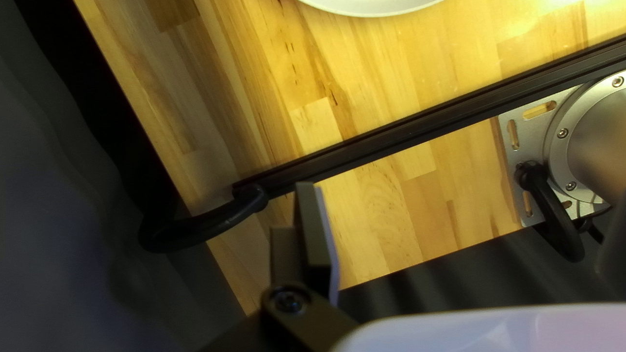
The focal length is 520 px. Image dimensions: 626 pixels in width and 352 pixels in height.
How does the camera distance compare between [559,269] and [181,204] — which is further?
[559,269]

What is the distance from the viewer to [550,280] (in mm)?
541

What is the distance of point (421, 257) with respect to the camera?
1.718 feet

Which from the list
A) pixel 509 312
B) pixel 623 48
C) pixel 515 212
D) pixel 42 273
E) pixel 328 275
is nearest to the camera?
pixel 509 312

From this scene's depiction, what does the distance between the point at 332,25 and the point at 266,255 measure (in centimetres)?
22.0

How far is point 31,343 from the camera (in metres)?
0.340

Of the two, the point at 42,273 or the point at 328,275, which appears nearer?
the point at 328,275

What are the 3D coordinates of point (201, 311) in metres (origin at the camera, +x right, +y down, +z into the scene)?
(-0.117, 0.142, 0.527)

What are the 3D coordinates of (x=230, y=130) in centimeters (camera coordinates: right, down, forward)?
(-7.1, -3.9, 44.3)

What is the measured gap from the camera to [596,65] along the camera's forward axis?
0.454 metres

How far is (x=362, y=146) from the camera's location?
18.00 inches

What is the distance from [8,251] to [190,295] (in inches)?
7.91

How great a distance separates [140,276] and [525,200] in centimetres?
37.3

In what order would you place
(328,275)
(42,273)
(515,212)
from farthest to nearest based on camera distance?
1. (515,212)
2. (42,273)
3. (328,275)

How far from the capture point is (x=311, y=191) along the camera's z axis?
5.36 inches

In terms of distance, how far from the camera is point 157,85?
0.418 m

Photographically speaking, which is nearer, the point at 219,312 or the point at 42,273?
the point at 42,273

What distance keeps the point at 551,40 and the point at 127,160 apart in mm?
373

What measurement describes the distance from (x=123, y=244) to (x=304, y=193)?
1.338 ft

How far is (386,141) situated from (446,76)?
0.233 feet

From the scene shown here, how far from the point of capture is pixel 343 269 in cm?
51.6

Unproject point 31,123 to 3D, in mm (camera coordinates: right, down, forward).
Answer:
(-248, -47, 437)

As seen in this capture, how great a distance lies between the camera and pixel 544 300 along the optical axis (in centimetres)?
55.4
